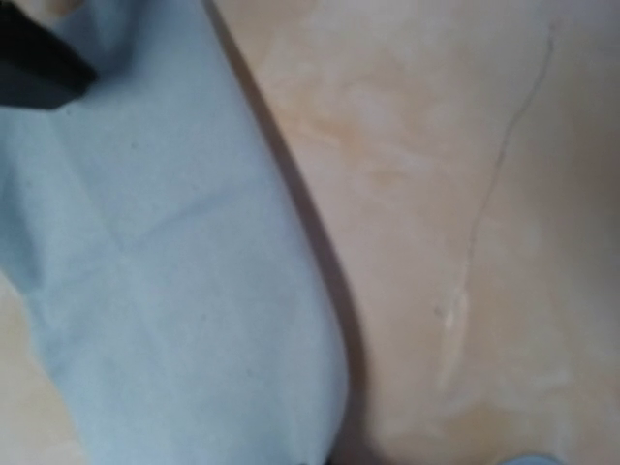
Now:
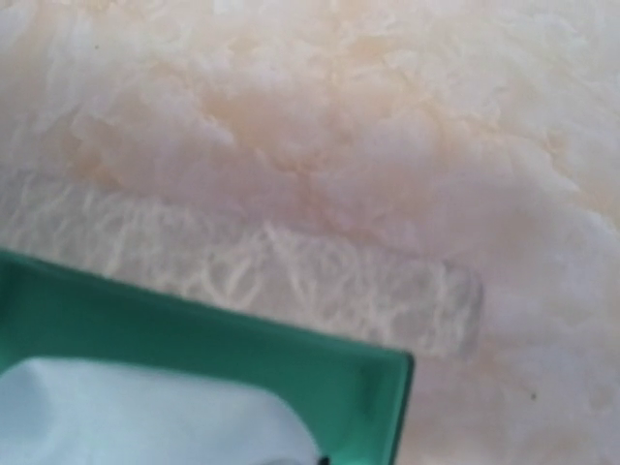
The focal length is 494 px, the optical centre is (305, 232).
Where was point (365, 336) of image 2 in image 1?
moved
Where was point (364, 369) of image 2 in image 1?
out of view
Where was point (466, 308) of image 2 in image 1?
moved
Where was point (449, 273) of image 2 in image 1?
moved
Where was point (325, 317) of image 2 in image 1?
moved
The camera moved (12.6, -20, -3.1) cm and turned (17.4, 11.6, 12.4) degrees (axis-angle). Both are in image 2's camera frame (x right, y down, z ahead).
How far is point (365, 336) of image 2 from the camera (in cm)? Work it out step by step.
Match in image 1: it moved, so can't triangulate
Estimated depth ≈ 8.3 cm
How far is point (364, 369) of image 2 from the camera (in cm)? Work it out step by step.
Match in image 1: out of view, so can't triangulate
Estimated depth ≈ 15.8 cm
